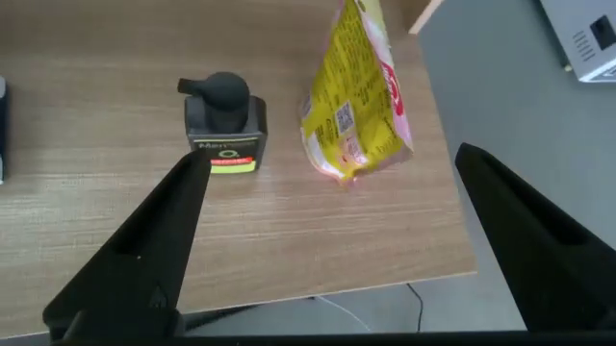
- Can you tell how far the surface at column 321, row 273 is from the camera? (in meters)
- ~0.335 m
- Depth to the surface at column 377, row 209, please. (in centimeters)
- ~37.8 cm
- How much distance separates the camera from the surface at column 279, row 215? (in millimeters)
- ~344 mm
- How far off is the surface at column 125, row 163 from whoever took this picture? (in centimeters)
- ~31.9 cm
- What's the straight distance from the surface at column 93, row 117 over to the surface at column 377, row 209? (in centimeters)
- ~32.9 cm
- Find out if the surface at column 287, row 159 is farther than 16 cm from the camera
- yes
